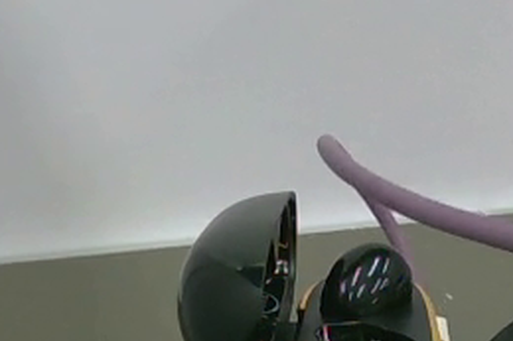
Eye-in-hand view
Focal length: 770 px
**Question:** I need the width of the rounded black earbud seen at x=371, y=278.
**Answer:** about 0.015 metres

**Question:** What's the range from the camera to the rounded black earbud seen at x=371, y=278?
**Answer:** about 0.132 metres

